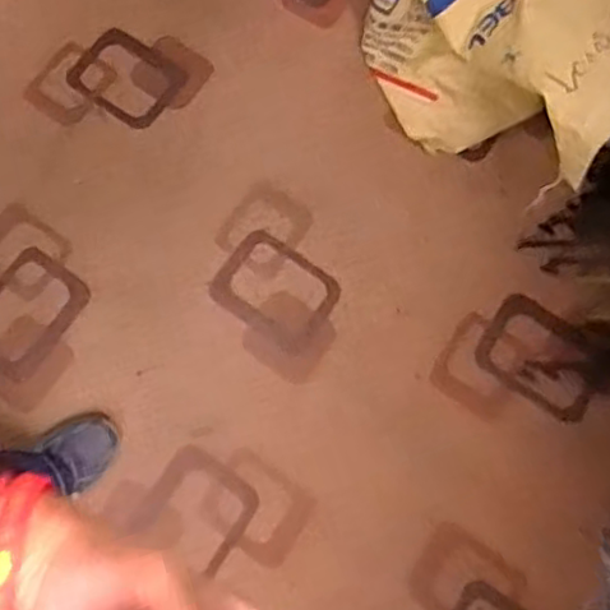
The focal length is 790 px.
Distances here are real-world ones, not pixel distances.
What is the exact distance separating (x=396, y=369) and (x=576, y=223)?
385mm

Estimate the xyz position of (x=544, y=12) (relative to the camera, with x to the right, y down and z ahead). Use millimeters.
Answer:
(324, -401, 1099)

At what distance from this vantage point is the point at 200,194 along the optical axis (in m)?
1.28

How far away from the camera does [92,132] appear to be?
129.3cm

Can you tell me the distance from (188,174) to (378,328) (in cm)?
39.6

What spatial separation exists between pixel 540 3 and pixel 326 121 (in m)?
0.39

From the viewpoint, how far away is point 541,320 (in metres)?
1.30

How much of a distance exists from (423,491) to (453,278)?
0.33 m

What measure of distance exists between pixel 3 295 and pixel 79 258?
13.3cm

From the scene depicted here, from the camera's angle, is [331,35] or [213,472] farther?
[331,35]

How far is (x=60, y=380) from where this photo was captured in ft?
3.88

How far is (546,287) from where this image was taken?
4.351 feet

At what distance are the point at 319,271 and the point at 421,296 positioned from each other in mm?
165

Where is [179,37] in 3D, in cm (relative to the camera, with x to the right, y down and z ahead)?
(-22.2, -47.7, 136.0)

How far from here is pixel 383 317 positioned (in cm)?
127.5

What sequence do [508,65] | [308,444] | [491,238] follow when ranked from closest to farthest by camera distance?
[508,65] → [308,444] → [491,238]

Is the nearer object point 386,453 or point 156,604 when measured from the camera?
point 156,604

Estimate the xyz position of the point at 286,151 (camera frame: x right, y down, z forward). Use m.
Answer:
(-0.031, -0.258, 1.316)

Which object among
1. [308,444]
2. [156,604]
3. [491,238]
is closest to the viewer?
[156,604]

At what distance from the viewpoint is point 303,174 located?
1.31 m

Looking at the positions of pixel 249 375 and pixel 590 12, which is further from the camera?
pixel 249 375

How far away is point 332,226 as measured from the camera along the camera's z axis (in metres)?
1.30

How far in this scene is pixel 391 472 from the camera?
4.001 ft
